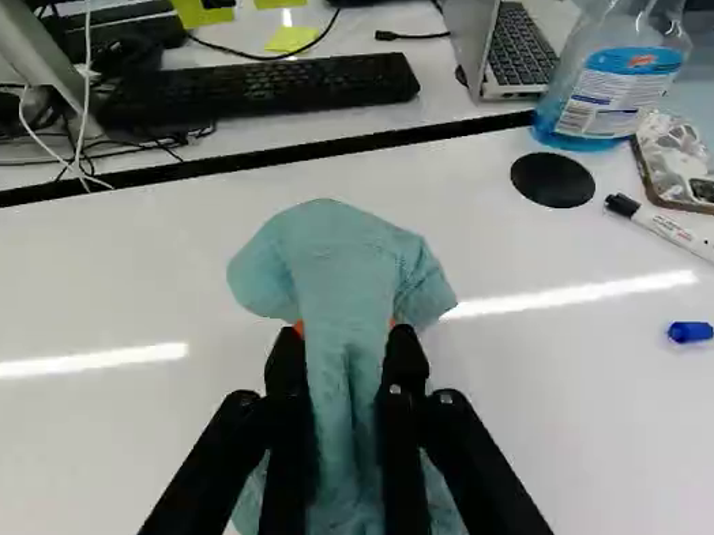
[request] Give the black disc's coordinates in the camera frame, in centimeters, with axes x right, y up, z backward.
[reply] (23.6, 9.3, -36.8)
